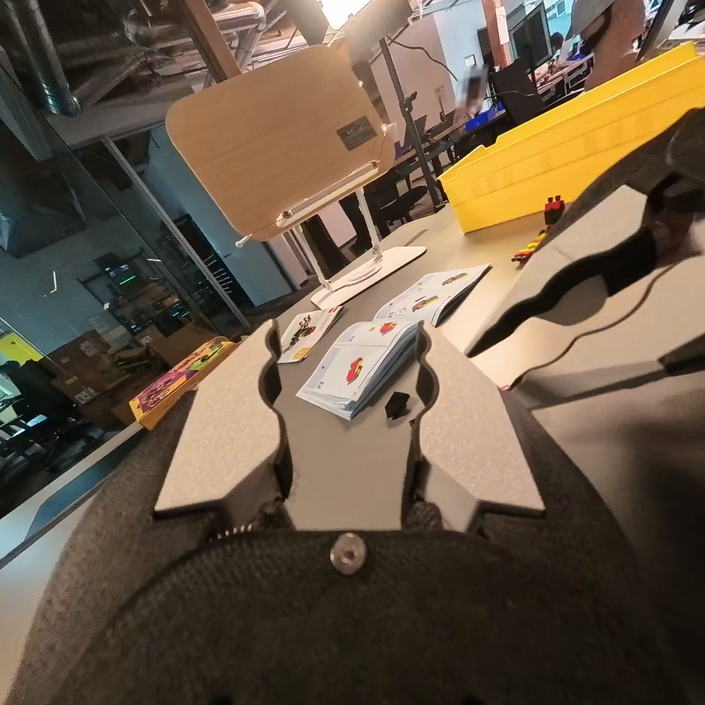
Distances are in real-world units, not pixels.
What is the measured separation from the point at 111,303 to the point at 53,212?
4.349 feet

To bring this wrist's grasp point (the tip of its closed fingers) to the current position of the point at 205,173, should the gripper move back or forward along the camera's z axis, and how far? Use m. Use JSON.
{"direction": "forward", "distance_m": 0.300}

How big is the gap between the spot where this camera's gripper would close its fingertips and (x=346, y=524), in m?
0.12

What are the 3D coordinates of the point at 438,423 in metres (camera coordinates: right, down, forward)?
(0.023, 0.019, 0.080)

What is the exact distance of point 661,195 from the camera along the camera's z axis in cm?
12.4

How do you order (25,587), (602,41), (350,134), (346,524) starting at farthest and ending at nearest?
(602,41) > (350,134) > (25,587) > (346,524)

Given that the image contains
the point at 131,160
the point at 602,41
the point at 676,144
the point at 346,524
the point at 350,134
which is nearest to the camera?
the point at 676,144

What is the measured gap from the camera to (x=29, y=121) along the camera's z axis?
2.28 metres

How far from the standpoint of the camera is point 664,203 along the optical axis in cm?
12.7

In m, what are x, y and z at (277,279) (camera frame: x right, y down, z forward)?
(-1.124, -1.091, 4.407)

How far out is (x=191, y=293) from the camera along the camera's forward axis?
431.1 centimetres

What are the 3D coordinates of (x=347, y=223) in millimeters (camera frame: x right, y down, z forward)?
(-80, -2080, 4781)

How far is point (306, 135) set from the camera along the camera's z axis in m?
0.50

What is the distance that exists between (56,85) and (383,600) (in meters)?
3.69

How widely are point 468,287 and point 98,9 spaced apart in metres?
4.00

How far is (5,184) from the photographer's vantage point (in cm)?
338.8

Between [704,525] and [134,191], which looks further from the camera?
[134,191]

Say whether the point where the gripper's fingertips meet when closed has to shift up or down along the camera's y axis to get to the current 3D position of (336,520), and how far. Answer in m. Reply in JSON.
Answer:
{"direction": "down", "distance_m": 0.118}

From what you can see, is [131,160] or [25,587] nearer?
[25,587]

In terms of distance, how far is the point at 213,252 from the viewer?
454.8 centimetres

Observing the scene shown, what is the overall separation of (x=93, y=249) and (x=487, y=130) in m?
5.57

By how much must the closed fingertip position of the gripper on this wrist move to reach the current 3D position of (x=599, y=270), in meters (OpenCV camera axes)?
(0.114, -0.023, -0.016)

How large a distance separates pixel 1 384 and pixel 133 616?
620.4 cm

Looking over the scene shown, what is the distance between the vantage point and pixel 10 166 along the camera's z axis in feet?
10.57

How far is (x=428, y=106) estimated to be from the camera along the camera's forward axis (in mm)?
4586

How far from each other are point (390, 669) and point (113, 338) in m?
5.30
